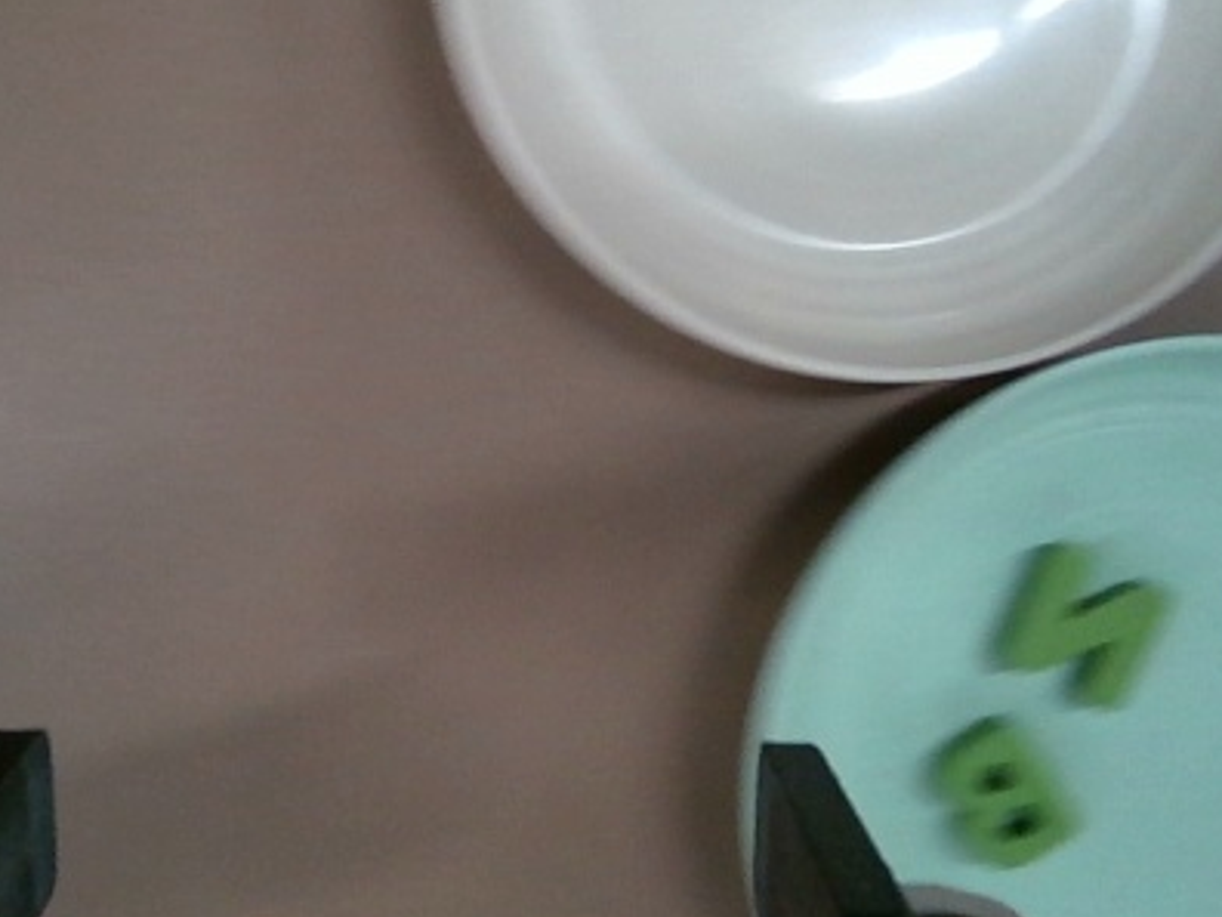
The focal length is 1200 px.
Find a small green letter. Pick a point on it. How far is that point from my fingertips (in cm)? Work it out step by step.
Where the fingertips would meet: at (406, 799), depth ≈ 16.4 cm
Small green letter: at (1010, 810), depth ≈ 27.2 cm
Forward = object depth − fingertip depth = 27.2 − 16.4 = 10.8 cm
Right of the fingertips ≈ 13.2 cm
Down from the fingertips ≈ 4.4 cm
Straight-line distance = √(forward² + right² + down²) = √(10.8² + 13.2² + 4.4²) = 17.6 cm
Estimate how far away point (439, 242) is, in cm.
27.9
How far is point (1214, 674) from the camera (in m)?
0.28
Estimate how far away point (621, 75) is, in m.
0.27
